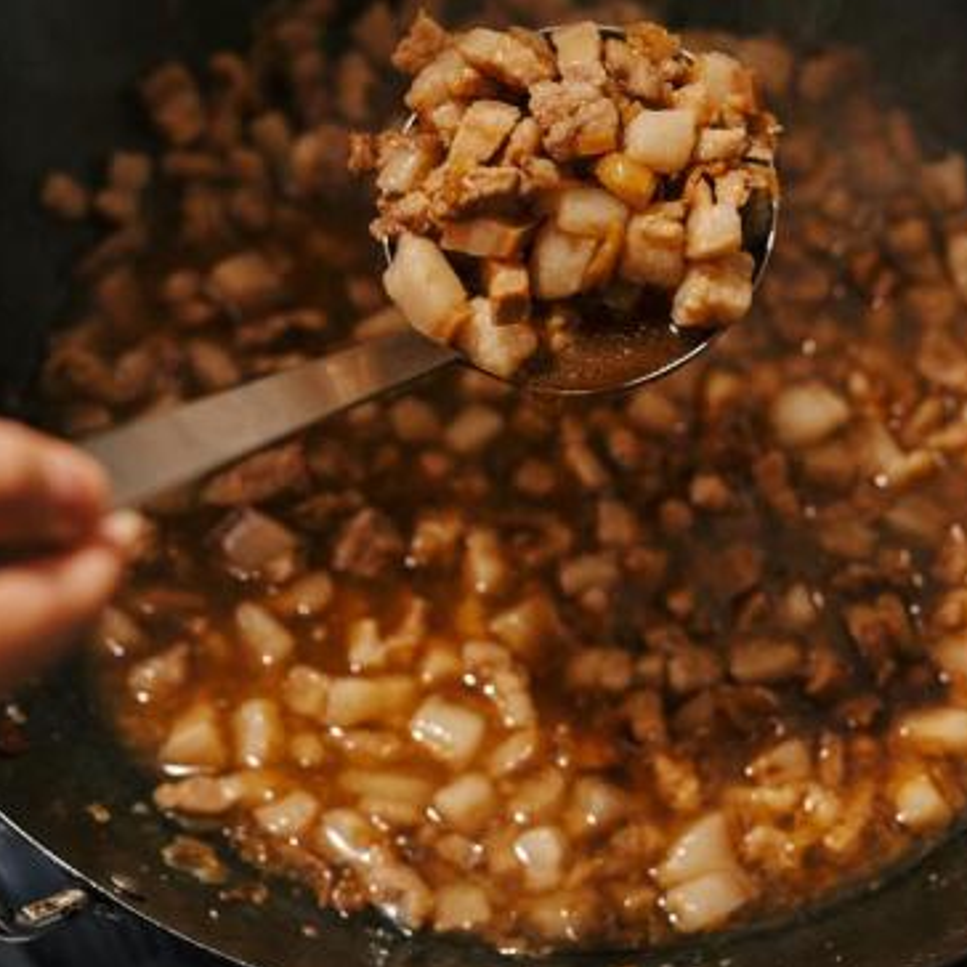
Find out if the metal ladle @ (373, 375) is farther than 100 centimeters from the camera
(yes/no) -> No.
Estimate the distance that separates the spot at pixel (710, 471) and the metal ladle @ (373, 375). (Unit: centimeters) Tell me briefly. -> Straight-line distance, the spot at pixel (710, 471) to the metal ladle @ (373, 375): 13 centimeters.
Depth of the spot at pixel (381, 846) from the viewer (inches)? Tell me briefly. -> From the lens, the spot at pixel (381, 846) is about 34 inches away.
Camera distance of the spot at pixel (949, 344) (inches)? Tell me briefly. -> The spot at pixel (949, 344) sits 38 inches from the camera.
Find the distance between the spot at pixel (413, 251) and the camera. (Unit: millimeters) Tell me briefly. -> From where the picture was taken, the spot at pixel (413, 251) is about 840 millimeters away.
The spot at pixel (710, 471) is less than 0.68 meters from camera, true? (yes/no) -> No.
